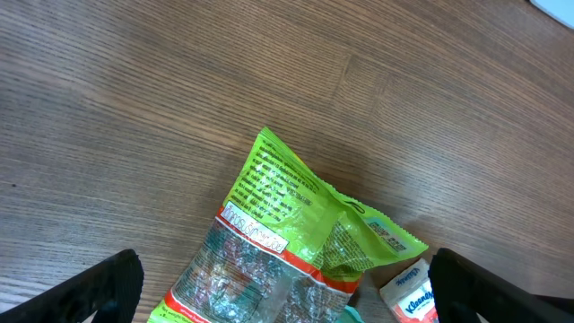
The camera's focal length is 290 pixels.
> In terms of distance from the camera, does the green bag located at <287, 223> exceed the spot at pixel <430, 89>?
No
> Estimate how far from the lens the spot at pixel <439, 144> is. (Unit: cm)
25.9 cm
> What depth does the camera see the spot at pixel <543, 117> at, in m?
0.288 m
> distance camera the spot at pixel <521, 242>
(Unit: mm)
315 mm
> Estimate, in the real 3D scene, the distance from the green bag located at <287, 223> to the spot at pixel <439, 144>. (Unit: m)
0.162 m
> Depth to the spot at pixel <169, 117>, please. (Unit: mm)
194 mm
